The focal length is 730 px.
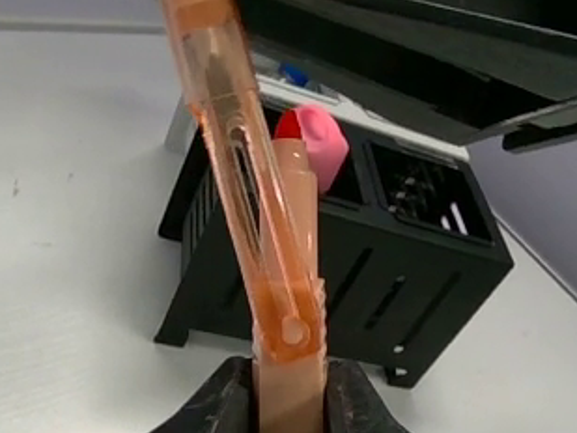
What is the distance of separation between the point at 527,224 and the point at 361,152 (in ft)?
1.329

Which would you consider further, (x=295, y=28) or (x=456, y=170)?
(x=456, y=170)

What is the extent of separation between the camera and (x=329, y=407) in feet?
0.369

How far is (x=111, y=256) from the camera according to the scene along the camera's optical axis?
49.4 centimetres

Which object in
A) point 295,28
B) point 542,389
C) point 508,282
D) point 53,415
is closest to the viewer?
point 295,28

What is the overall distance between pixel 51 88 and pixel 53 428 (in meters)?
0.324

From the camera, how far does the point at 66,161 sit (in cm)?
55.0

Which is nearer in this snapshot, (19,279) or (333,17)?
(333,17)

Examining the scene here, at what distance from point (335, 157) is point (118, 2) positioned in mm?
429

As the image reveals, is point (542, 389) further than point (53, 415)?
Yes

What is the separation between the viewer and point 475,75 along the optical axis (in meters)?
0.171

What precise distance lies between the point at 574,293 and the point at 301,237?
2.238ft

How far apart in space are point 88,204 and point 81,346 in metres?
0.130

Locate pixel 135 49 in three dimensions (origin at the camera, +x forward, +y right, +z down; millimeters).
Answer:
(719, -144, -156)

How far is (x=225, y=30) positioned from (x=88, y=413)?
0.316 meters

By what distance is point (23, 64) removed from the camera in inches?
24.53

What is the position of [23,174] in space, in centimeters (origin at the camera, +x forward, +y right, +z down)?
(52.1, -18.4, -2.8)

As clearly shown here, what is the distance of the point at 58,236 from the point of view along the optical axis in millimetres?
489

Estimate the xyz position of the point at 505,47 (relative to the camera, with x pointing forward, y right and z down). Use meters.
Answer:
(0.127, 0.037, -0.029)

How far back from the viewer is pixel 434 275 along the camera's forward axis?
0.437m

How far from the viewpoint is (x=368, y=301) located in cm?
44.6

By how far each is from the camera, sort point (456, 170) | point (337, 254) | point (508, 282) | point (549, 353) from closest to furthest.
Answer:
1. point (337, 254)
2. point (456, 170)
3. point (549, 353)
4. point (508, 282)

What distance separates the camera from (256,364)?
0.416ft
